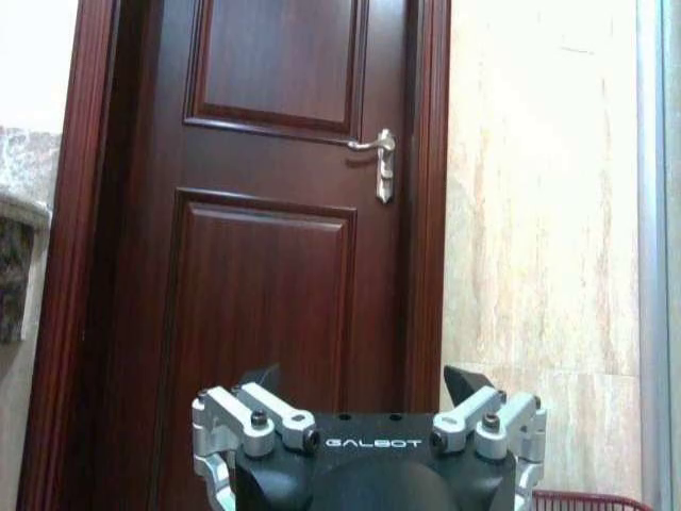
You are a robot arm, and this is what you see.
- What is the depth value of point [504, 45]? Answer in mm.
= 884
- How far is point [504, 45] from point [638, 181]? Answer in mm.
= 428
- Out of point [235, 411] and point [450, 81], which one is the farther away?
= point [450, 81]
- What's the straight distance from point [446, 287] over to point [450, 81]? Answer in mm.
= 384
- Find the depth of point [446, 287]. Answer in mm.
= 809
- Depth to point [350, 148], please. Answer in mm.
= 923
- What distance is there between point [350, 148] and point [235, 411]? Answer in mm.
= 819
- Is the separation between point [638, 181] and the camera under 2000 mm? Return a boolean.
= True
